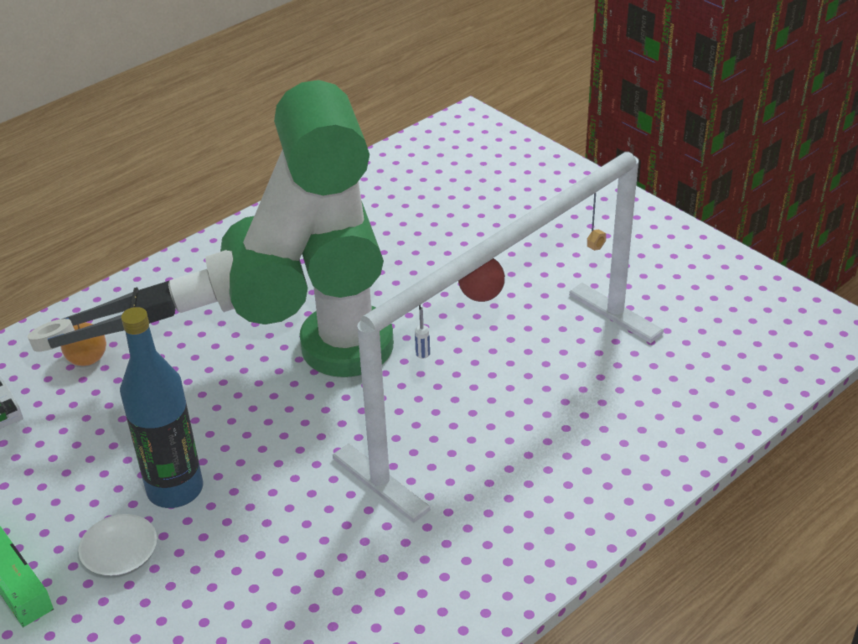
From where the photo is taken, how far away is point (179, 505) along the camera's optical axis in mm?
1661

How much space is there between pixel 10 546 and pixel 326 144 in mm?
635

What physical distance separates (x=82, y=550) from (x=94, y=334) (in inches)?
11.60

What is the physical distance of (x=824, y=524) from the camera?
9.124 ft

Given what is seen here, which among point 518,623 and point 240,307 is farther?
point 240,307

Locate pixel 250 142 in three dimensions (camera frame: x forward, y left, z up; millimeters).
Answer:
(4007, 566, 566)

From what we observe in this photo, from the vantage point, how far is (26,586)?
152.4 cm

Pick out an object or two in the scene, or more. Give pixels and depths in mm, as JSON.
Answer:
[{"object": "bottle", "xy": [158, 418], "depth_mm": 1556}]

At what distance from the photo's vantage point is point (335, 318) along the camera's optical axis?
1.803 m

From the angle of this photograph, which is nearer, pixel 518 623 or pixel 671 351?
pixel 518 623

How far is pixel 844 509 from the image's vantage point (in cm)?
281.2

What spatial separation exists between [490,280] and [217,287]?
38.3 centimetres

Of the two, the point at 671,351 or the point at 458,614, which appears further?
the point at 671,351

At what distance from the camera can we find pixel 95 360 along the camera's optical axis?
186.1 centimetres

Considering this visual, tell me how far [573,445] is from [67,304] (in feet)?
2.721

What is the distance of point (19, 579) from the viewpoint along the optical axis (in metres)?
1.532

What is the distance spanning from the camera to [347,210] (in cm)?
168.6

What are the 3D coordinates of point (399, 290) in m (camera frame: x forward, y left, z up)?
(1.988, 0.047, 0.049)
